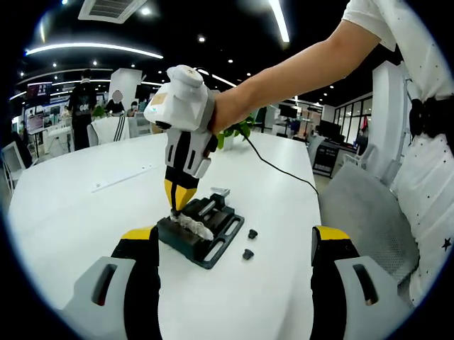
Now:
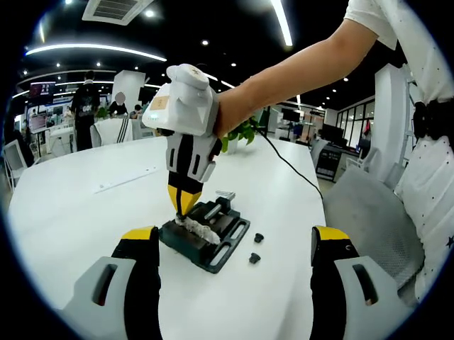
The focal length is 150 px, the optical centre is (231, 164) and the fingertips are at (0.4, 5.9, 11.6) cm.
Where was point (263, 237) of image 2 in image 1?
[257, 233]
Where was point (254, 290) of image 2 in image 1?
[248, 286]
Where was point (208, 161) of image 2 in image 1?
[203, 157]
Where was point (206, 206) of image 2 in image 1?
[200, 203]
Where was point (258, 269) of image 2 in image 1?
[252, 266]
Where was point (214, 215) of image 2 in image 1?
[208, 212]
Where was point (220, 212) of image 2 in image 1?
[214, 208]
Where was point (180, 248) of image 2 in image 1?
[175, 245]
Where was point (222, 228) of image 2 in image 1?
[216, 224]
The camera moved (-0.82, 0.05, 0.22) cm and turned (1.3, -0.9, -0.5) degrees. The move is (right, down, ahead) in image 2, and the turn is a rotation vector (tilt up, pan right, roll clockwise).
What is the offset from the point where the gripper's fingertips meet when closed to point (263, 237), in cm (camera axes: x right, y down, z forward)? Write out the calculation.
Match in image 1: (257, 233)
Lens distortion: small
With the camera's turn undone = (257, 233) rotated by (-1.3, 0.9, 0.5) degrees = (259, 238)
Parallax in x = 259 - 263 = -4 px, too small to triangulate
Estimated depth: about 26.9 cm
Right of the camera: about 6.3 cm
Down from the camera: about 14.5 cm
From the fingertips = (right, down, depth) - fingertips = (6.3, 14.5, 26.9) - (0.4, 5.9, 11.6) = (5.9, 8.6, 15.3) cm
Is that point where the fingertips would close? no
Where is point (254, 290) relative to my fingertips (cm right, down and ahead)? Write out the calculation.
Match in image 1: (248, 286)
Lens distortion: too large to triangulate
Estimated depth: about 16.4 cm
Right of the camera: about 3.3 cm
Down from the camera: about 18.8 cm
From the fingertips = (right, down, depth) - fingertips = (3.3, 18.8, 16.4) - (0.4, 5.9, 11.6) = (2.9, 12.9, 4.8) cm
Is that point where the fingertips would close? no
